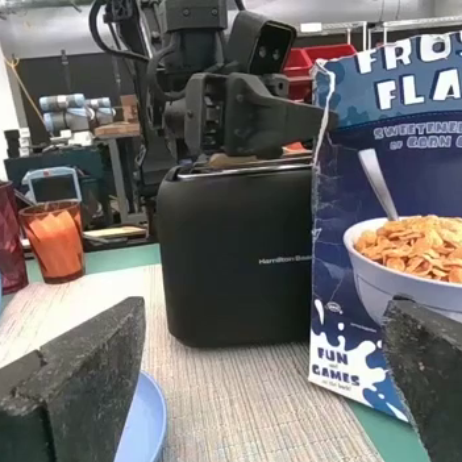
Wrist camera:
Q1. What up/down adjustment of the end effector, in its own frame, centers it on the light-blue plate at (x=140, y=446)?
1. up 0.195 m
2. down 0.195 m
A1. 2

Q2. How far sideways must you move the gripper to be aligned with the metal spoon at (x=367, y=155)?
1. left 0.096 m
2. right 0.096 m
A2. 2

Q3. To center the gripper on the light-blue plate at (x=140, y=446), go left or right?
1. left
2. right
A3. 1

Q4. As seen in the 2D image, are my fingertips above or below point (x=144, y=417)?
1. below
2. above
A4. 2

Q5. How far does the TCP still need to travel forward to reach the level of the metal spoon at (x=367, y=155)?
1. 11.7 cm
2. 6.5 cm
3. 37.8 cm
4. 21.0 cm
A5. 4

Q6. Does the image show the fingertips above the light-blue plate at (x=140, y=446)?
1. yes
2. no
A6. 1

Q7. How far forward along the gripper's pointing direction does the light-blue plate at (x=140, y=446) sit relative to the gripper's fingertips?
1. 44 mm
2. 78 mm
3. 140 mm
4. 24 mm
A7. 3

